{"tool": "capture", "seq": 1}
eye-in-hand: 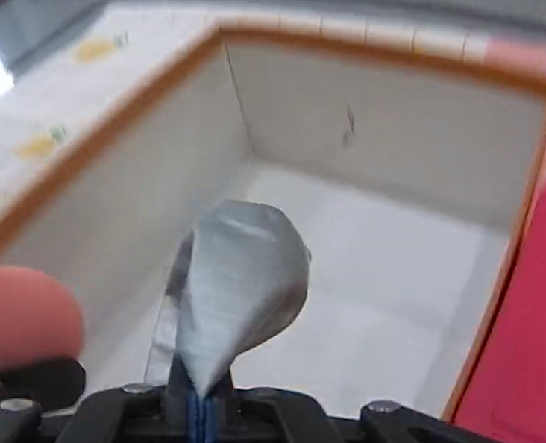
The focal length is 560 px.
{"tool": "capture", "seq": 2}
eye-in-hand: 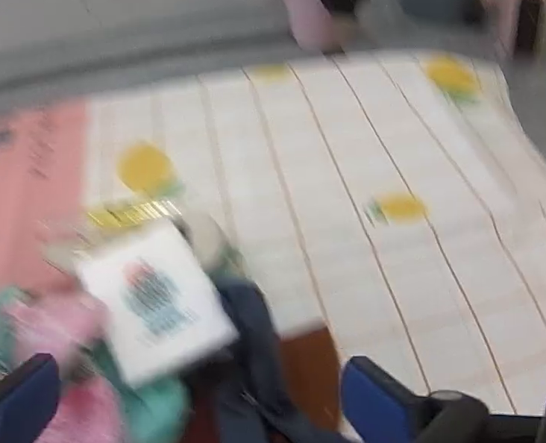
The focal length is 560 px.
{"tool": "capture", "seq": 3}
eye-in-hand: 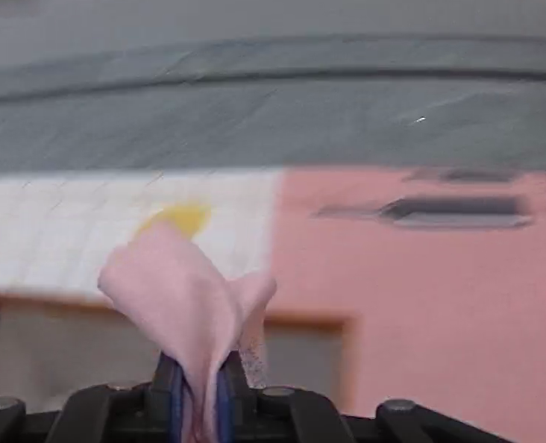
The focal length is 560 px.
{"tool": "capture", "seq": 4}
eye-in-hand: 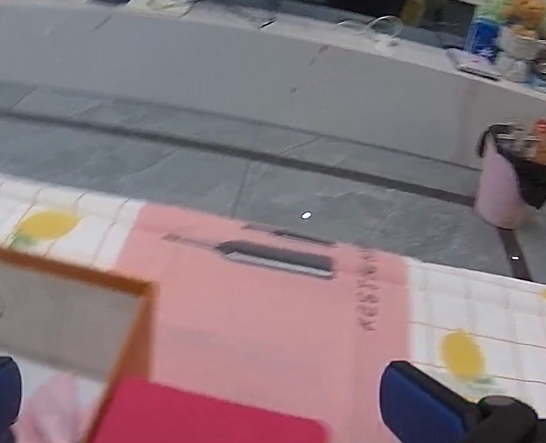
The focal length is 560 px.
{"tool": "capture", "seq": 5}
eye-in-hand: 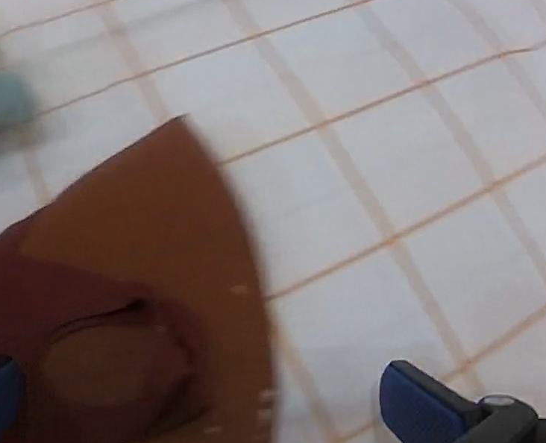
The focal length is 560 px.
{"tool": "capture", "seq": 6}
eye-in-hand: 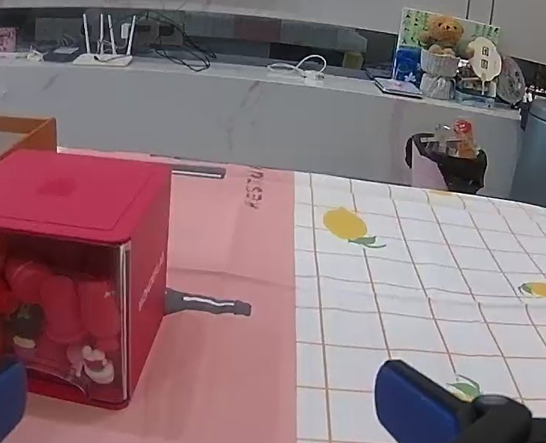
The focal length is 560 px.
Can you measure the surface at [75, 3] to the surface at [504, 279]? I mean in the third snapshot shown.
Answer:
1564 millimeters
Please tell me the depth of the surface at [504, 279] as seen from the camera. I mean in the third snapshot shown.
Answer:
387 millimeters
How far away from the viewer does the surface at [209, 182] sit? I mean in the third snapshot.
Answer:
500 millimeters
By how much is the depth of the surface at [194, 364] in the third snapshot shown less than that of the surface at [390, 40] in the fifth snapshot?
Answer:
89 millimeters
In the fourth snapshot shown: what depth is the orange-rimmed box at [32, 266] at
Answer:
352 millimeters
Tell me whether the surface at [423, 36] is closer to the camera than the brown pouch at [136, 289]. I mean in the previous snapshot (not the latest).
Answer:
nope
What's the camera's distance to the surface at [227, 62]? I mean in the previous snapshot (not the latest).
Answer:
198 millimeters
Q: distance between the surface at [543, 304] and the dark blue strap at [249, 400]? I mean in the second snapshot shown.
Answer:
211 millimeters
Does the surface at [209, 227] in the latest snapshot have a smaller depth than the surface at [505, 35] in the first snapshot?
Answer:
yep
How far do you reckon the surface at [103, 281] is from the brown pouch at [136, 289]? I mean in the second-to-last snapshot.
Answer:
10 millimeters
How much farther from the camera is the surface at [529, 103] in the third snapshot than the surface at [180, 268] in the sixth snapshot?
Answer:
771 millimeters
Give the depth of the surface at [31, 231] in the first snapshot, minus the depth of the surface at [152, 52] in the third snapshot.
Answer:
-1380 millimeters
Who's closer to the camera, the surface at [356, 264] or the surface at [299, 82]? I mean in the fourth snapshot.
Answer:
the surface at [356, 264]
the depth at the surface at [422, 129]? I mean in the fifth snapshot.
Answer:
196 millimeters
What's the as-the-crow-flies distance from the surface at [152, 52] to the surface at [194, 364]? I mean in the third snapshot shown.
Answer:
1643 millimeters
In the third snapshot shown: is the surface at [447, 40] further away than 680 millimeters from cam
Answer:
yep
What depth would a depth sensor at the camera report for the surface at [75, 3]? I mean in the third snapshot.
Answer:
1550 millimeters
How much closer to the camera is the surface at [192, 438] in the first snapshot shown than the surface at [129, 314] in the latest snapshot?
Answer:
171 millimeters
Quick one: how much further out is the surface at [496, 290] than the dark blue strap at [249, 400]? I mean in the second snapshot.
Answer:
67 millimeters
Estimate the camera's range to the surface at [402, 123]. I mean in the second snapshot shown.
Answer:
500 millimeters
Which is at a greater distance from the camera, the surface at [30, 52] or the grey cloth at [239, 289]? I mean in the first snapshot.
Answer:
the surface at [30, 52]
